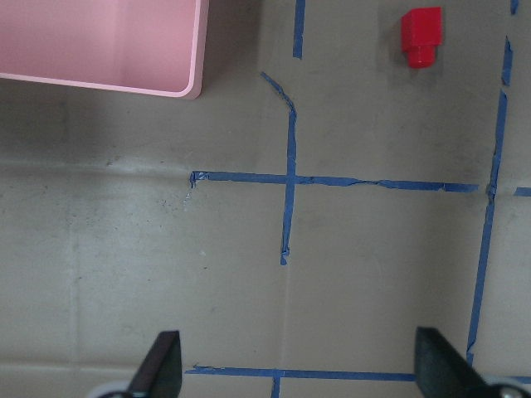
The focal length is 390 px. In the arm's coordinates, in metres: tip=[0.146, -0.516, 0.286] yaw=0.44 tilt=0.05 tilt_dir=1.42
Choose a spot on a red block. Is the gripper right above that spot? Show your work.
Red block: at (421, 33)
Going straight down, the gripper lands at: (271, 231)
Error right in the image: about 0.159 m
Error up in the image: about 0.207 m
Image right, in the arm's axes = (cos(yaw), sin(yaw)) = (cos(0.44), sin(0.44)) = (0.905, 0.426)
Image up, in the arm's axes = (-sin(yaw), cos(yaw)) = (-0.426, 0.905)
Move = error right * image right + error up * image up = 0.159 * (0.905, 0.426) + 0.207 * (-0.426, 0.905) = (0.056, 0.255) m
Target = tip + move = (0.146, -0.516) + (0.056, 0.255) = (0.202, -0.261) m
Length of the move = sqrt(0.056^2 + 0.255^2) = 0.261 m
Lined up (within 0.02 m)? 0.261 >= 0.02, so no
